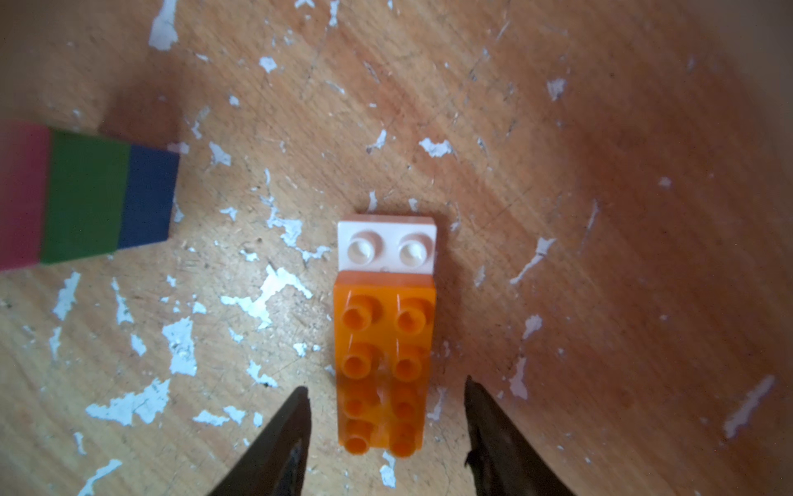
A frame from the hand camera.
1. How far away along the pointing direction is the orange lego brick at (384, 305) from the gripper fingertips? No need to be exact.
6 millimeters.
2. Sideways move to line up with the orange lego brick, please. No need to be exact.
Left by 2 millimeters.
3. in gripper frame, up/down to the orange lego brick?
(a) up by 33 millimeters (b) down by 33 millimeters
a
